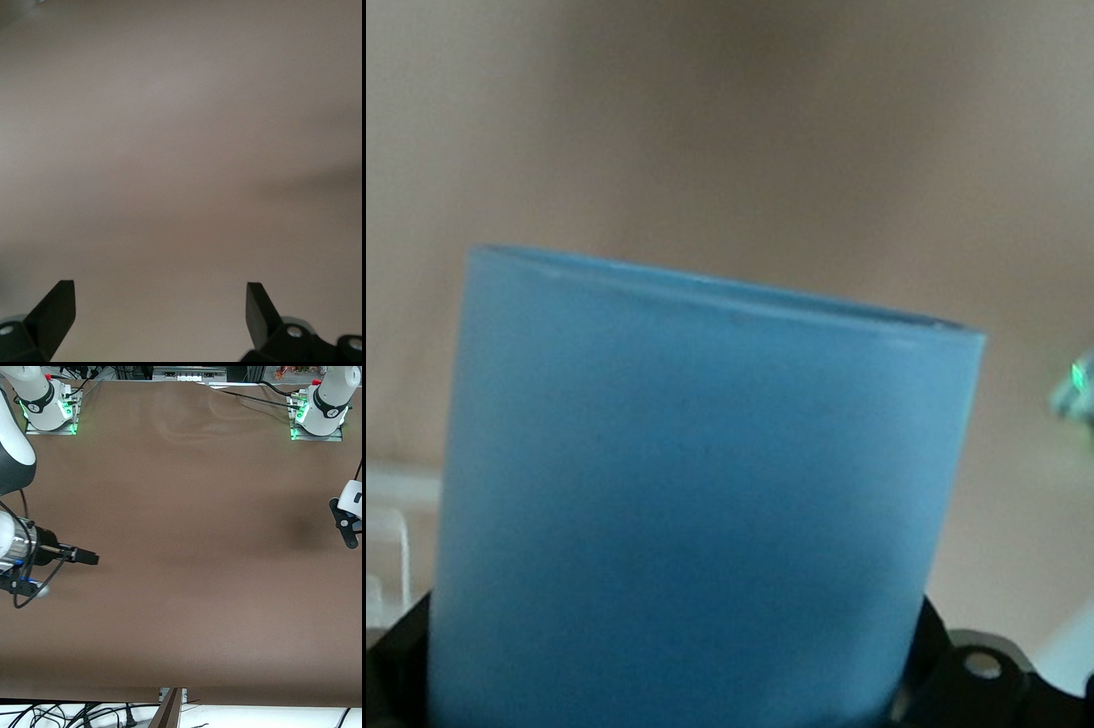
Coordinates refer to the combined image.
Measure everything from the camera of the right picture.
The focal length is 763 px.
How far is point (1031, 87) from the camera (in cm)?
42.6
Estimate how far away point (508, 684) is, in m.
0.09
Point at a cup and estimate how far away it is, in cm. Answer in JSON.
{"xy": [696, 518], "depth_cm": 8.4}
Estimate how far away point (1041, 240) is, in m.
0.49
